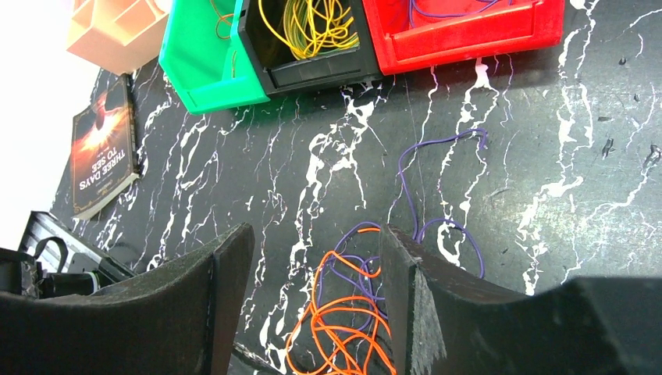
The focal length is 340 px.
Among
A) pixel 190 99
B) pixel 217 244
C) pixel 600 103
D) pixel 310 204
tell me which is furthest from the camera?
pixel 190 99

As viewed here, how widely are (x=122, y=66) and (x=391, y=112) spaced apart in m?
0.499

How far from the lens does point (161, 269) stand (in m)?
0.092

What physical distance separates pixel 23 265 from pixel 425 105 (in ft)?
1.575

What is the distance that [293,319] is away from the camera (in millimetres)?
297

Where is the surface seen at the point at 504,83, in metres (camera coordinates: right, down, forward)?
(0.127, -0.079, 0.247)

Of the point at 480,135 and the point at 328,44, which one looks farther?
the point at 328,44

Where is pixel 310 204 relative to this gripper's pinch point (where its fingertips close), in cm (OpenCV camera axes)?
(-1.2, -0.5, 16.5)

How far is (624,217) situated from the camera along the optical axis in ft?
0.638

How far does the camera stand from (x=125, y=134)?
0.517m

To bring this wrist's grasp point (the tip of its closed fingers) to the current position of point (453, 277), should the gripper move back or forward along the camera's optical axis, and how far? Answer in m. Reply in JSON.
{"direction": "back", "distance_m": 0.064}

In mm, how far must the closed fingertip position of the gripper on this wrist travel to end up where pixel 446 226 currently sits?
134

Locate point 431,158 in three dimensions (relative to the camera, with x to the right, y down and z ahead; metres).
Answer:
(0.078, -0.026, 0.264)

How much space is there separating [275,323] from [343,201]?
12.7cm

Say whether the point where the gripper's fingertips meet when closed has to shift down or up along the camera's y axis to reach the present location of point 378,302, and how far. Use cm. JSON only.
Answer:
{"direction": "down", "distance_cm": 6.8}

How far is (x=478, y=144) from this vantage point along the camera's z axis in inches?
9.73

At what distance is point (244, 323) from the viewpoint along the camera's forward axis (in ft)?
1.064

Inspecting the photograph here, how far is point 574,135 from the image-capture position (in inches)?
8.53

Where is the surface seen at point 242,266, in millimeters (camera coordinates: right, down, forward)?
(-35, 29, 131)

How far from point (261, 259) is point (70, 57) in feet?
2.035

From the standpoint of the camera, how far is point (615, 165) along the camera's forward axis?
202 millimetres

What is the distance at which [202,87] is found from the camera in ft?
1.198

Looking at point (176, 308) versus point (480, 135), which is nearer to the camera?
point (176, 308)

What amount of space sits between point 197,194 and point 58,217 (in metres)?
0.391

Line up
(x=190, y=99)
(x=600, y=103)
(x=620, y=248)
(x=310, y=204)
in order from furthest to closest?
1. (x=190, y=99)
2. (x=310, y=204)
3. (x=600, y=103)
4. (x=620, y=248)

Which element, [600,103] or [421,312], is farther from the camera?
[600,103]

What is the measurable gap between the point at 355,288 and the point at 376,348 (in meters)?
0.046
